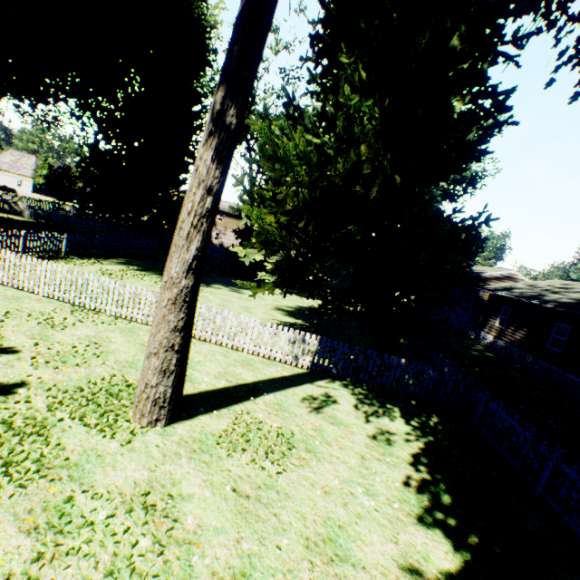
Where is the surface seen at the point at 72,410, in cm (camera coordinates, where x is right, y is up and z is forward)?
(-406, -224, 540)

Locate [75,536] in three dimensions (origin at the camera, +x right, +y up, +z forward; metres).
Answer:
(-2.60, -2.98, 3.51)

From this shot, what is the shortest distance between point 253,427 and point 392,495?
3015 millimetres

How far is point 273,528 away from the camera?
167 inches

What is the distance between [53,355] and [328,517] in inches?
276

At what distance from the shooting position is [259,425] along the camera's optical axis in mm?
6477

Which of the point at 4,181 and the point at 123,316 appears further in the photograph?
the point at 4,181

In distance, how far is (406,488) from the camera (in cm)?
573

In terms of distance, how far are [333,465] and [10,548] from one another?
483cm

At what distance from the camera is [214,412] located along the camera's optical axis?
256 inches

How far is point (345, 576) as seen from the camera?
385 centimetres

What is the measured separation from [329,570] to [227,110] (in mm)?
6980

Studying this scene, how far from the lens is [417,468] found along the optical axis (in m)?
6.42

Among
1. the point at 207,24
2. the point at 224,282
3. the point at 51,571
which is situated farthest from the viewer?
the point at 207,24

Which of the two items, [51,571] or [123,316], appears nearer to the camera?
[51,571]

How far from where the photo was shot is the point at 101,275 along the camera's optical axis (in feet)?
49.0

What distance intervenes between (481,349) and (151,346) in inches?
958

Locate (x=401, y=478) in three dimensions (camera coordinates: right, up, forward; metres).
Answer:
(2.32, -3.90, 6.01)

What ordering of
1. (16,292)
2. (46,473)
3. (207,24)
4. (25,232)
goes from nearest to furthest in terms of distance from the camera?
(46,473) < (16,292) < (25,232) < (207,24)

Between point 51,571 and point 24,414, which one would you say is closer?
point 51,571

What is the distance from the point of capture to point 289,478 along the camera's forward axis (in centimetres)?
524

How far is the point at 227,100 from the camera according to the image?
4789 mm

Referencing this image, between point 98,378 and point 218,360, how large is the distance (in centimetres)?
327
